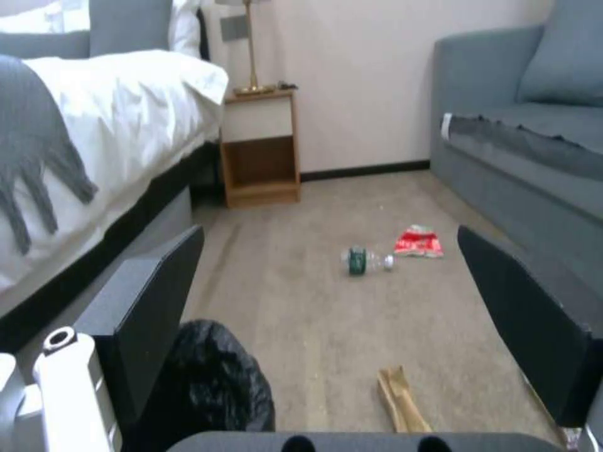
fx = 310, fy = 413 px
is pixel (268, 142) more distant from the lens than pixel (114, 66)
Answer yes or no.

yes

If I'm looking through this camera, how far away is pixel (209, 112) in feet? Tell me briefly.

Along the camera's viewing axis, pixel (209, 112) is 4.5 ft out.

distance from camera to pixel (240, 100) in feet? Use a full sentence.

From the viewpoint of this photo, pixel (240, 100) is 5.0 ft away.

How much distance lies between pixel (349, 202) and pixel (240, 100), point to point in feet? Use a full sentence.

In the real scene, pixel (349, 202) and pixel (240, 100) are separated by 2.2 ft, point to point.

How far is pixel (382, 132) located from pixel (268, 142) in feet? Tell me briefly.

The distance from pixel (382, 132) to pixel (268, 142) is 2.3 ft.

What's the distance from my viewpoint to pixel (382, 132) in feet? Tell me briefly.

Pixel (382, 132) appears at a camera distance of 6.2 ft.

If I'm looking through this camera, how far away is pixel (572, 121) in feet? Tell me briefly.

The range from the camera to pixel (572, 121) is 3.3 ft.

